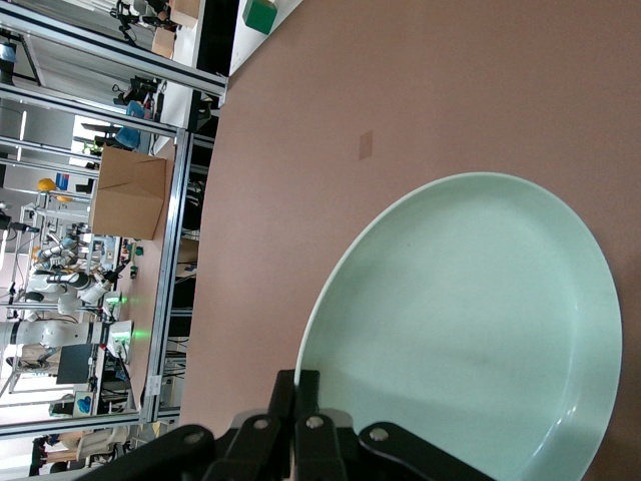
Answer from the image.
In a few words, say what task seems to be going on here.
robotic handling of tableware
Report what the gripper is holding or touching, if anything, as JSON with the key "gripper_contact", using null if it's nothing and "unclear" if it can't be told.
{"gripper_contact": "unclear"}
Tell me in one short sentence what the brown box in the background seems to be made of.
It seems to be made of cardboard.
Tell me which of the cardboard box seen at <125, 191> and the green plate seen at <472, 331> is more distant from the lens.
The cardboard box.
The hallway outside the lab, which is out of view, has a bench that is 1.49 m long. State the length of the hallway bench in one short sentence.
The hallway bench is 1.49 m long.
